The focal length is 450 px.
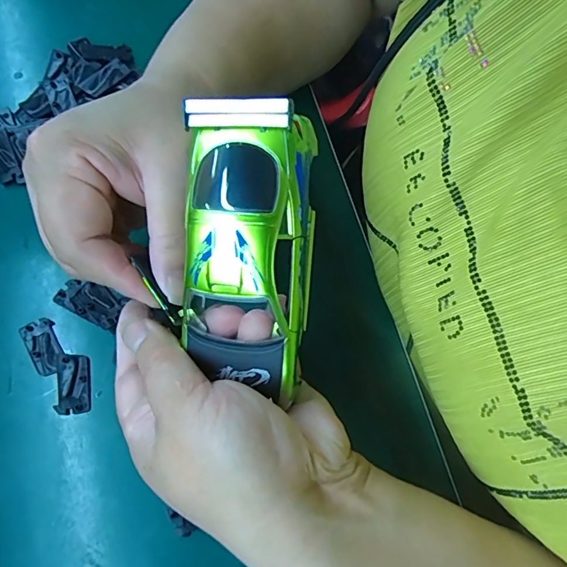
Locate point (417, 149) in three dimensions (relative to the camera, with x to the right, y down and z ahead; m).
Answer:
(0.062, -0.062, 0.208)

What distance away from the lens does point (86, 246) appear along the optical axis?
188mm

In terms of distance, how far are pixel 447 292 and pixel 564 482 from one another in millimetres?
85

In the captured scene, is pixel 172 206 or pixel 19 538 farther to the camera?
pixel 19 538

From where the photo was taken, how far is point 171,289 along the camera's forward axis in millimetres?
203

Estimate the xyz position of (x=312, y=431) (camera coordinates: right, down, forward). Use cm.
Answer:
(1.2, 6.2, 18.9)

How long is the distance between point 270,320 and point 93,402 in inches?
5.38

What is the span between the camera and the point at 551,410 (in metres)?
0.163

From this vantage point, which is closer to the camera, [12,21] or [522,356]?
[522,356]

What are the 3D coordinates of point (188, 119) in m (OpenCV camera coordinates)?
(-0.037, -0.064, 0.178)

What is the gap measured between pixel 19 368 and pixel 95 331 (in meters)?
0.047

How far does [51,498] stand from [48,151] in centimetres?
18.2

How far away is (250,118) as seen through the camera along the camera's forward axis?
17.1cm

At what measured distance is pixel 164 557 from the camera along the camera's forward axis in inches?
9.49

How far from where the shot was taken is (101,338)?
0.270 m

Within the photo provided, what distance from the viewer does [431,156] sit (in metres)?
0.202

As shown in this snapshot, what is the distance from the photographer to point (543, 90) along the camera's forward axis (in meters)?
0.169

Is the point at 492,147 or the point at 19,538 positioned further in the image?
the point at 19,538

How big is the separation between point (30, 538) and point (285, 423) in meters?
0.165

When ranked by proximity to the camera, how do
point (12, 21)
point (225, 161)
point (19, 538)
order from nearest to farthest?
1. point (225, 161)
2. point (19, 538)
3. point (12, 21)

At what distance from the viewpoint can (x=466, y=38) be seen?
0.589ft

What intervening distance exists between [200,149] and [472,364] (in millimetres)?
143

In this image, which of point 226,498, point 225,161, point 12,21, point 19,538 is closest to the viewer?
point 226,498
